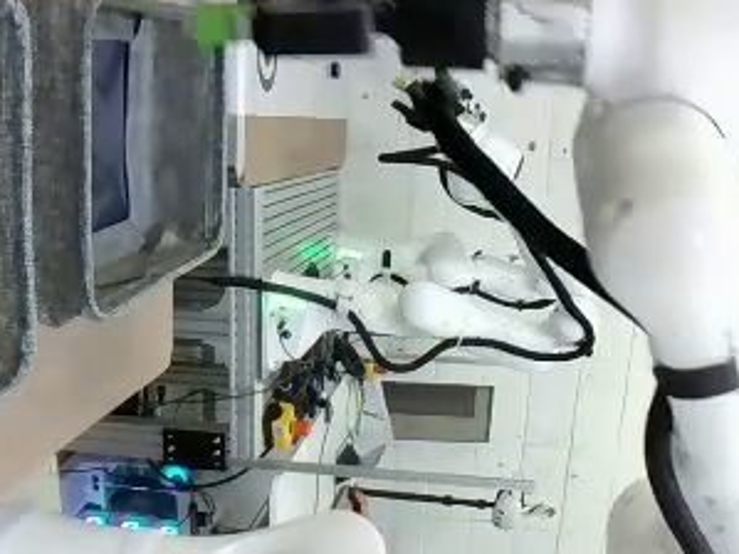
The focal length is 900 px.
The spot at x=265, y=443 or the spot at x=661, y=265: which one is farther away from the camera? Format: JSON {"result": "spot at x=265, y=443"}
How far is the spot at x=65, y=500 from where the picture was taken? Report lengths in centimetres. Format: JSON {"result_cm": 249}
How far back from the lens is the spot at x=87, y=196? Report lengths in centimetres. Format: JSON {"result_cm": 54}
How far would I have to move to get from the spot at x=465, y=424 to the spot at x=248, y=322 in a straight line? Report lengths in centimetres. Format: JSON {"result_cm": 119}
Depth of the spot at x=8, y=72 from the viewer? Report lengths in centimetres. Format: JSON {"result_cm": 46}
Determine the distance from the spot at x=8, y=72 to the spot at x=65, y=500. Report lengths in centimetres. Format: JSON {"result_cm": 229}
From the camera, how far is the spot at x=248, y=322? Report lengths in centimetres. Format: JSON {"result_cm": 190}
